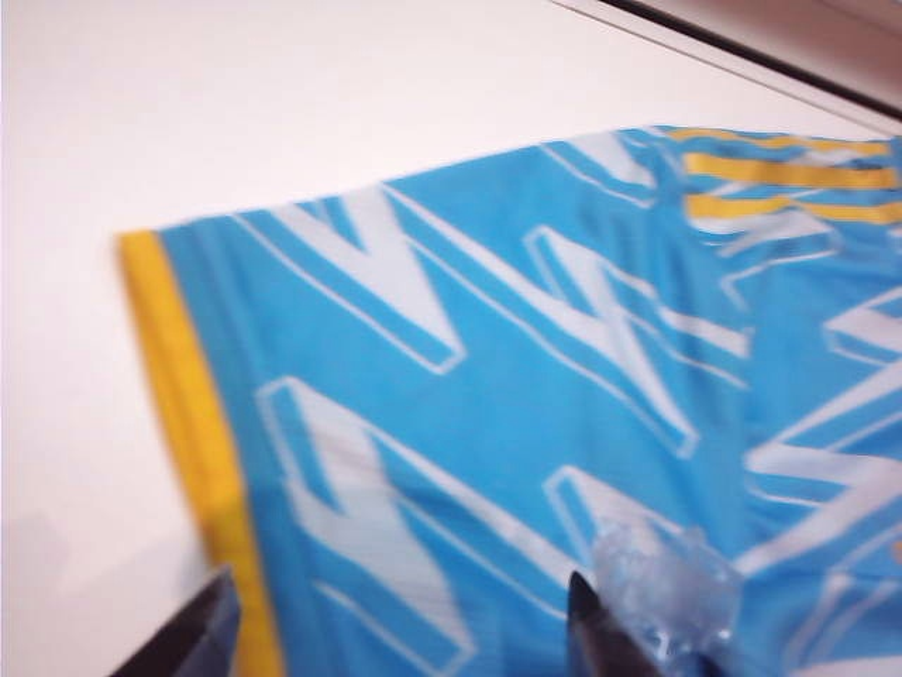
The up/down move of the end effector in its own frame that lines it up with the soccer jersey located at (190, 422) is 0.030 m down.
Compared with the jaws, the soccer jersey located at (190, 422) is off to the left.
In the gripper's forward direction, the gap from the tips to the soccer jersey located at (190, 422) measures 0.084 m.
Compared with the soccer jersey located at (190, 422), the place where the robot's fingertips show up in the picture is lower.
